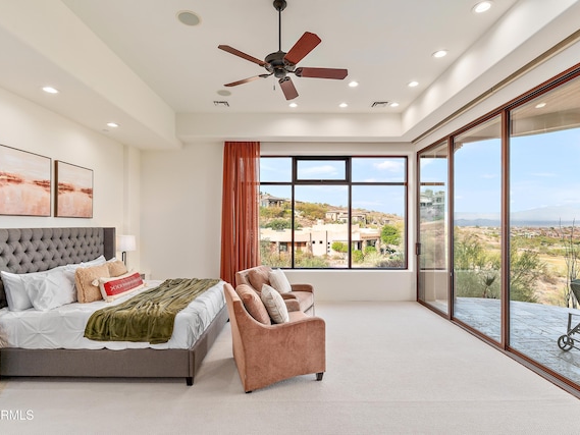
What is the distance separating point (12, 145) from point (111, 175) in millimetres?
1803

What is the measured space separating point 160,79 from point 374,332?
4.18 meters

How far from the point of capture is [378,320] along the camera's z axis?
4.72 m

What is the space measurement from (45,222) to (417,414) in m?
4.17

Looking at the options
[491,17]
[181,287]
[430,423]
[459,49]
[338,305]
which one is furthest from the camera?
[338,305]

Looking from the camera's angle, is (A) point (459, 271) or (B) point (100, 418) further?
(A) point (459, 271)

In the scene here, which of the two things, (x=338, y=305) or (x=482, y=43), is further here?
(x=338, y=305)

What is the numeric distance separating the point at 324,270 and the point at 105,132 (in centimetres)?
411

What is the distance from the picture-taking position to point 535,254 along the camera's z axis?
3175mm

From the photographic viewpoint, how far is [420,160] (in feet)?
19.3

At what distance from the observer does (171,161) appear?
19.2 feet

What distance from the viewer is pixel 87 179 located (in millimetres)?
4410

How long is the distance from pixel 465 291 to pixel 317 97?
3335 millimetres

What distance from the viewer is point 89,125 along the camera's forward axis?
4.33 m

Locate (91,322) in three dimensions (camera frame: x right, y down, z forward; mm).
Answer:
(-1750, 924, 2877)

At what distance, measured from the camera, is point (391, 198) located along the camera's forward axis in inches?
243

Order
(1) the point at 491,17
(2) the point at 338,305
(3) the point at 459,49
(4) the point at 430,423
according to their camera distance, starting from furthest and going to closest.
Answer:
(2) the point at 338,305 > (3) the point at 459,49 > (1) the point at 491,17 > (4) the point at 430,423

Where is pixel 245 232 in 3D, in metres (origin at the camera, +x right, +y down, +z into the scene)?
(-0.78, 0.27, 5.70)

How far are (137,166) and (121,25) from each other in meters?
3.10

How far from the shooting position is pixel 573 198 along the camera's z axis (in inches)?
110

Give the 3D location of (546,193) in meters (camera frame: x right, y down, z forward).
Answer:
(2.36, -0.22, 3.05)

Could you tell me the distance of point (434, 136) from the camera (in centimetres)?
513
